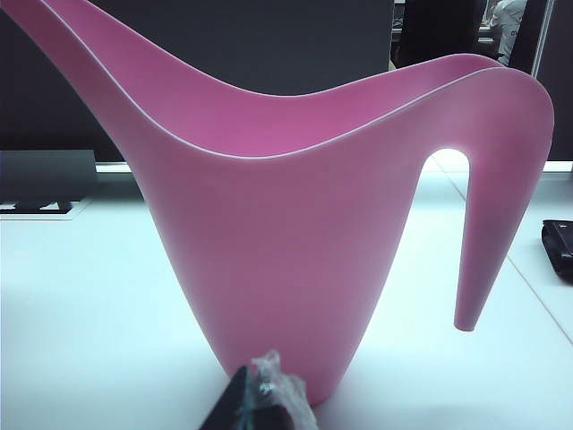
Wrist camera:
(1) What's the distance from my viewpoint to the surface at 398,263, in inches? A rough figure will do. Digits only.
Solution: 16
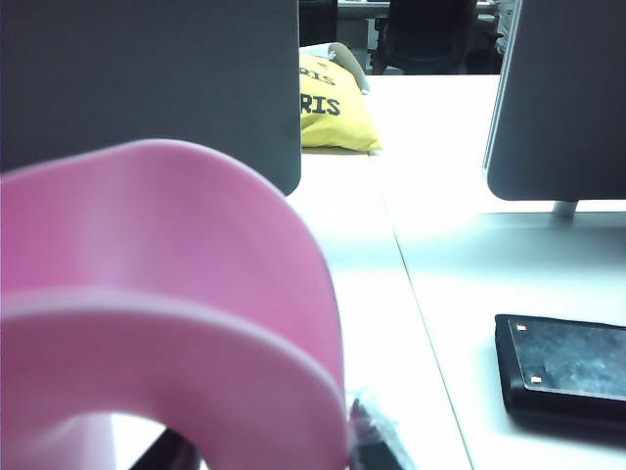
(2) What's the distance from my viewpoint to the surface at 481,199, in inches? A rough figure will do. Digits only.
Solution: 22
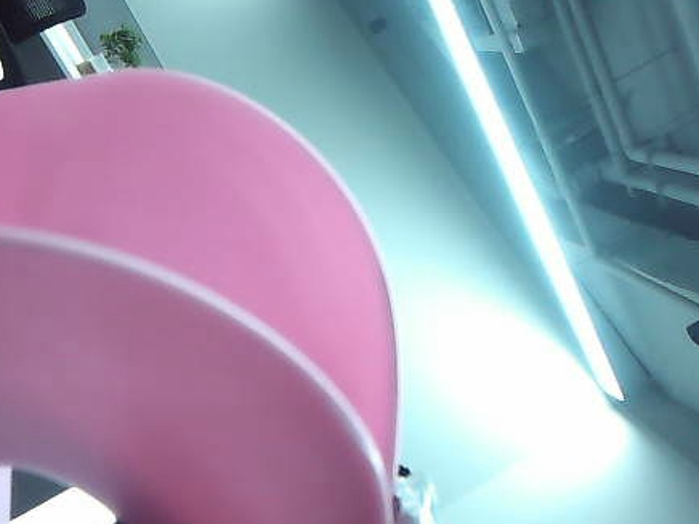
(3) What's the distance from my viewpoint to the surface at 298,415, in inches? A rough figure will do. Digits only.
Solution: 3
